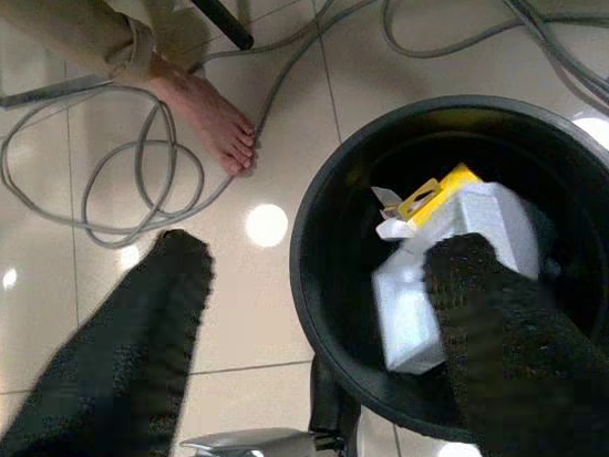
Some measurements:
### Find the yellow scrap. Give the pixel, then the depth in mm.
x=431, y=194, 398 millimeters

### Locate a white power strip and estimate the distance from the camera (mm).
I can't answer that: there isn't a white power strip in the photo.

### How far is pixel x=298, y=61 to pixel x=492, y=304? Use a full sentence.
The Euclidean distance from pixel x=298, y=61 to pixel x=492, y=304 measures 651 millimeters.

